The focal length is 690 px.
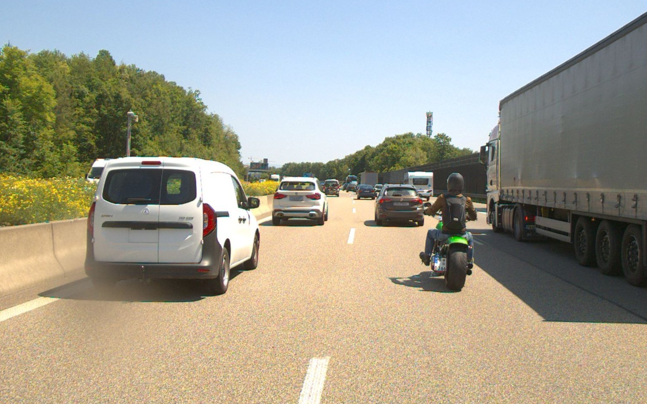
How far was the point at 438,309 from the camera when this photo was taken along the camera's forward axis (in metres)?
8.61

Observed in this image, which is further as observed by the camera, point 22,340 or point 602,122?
point 602,122

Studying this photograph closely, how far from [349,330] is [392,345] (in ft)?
2.29

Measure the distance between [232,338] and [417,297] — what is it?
130 inches

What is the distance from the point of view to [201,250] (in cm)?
812

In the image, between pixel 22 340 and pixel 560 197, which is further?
pixel 560 197

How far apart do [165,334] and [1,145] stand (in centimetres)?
6522

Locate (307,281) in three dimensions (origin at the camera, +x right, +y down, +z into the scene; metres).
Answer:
(-0.25, 1.18, 10.73)

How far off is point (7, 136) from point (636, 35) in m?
66.5

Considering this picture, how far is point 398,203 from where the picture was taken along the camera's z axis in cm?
2396

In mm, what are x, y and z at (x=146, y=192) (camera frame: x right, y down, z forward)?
(-2061, -110, 8036)

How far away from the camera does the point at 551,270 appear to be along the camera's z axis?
488 inches

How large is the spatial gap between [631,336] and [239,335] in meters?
4.02

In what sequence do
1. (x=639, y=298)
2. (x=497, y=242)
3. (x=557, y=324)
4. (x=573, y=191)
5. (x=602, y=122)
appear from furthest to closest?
(x=497, y=242)
(x=573, y=191)
(x=602, y=122)
(x=639, y=298)
(x=557, y=324)

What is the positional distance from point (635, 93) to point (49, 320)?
8989mm

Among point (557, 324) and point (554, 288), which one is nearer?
point (557, 324)

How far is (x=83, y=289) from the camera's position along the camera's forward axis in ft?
28.9

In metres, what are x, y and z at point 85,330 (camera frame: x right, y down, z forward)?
(-2.46, 1.27, 7.18)

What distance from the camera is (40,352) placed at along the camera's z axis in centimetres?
623

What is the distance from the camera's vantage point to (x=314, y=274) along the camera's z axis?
38.0 feet

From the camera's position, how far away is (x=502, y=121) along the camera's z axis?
21.2 meters

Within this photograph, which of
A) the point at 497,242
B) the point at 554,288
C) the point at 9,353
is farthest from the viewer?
the point at 497,242

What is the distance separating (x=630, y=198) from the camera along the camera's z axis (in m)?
10.7
